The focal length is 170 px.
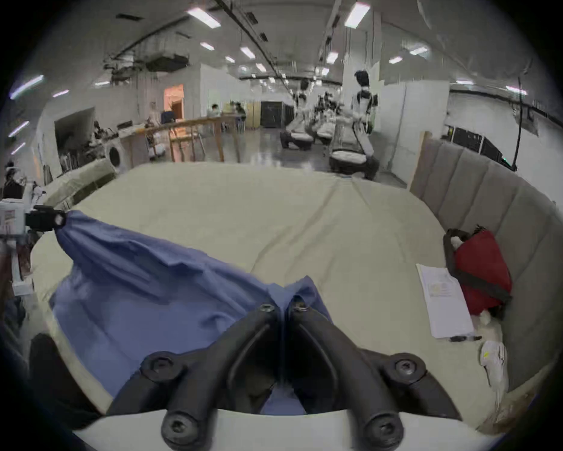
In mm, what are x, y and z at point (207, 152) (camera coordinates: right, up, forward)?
(-1636, 1597, 3348)

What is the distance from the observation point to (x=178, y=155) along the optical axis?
10.168 ft

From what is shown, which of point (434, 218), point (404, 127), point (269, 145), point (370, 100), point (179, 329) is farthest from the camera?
point (269, 145)

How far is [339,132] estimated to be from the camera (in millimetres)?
3358

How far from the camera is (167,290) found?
10.42 inches

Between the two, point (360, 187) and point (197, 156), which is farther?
point (197, 156)

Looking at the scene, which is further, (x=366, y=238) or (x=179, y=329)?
(x=366, y=238)

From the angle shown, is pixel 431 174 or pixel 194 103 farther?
pixel 194 103

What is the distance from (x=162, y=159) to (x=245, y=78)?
5.592 m

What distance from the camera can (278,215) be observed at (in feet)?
1.703

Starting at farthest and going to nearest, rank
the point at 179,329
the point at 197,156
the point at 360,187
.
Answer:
the point at 197,156, the point at 360,187, the point at 179,329

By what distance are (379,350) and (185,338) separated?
0.305 m

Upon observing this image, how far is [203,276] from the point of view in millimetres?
278

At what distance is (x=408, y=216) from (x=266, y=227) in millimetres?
558

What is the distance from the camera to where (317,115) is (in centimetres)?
395.8

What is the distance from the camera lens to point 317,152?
3.441 metres

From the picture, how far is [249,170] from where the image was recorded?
0.871 m

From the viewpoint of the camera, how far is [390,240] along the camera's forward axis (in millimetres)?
442

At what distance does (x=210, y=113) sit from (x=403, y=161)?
629.6 cm

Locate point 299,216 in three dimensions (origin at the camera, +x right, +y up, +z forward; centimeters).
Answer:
(5.4, 2.7, 52.2)

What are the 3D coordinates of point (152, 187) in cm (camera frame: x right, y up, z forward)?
(-63.4, 18.3, 67.2)

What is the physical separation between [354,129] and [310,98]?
1621 mm

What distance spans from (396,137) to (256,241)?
3.225 metres
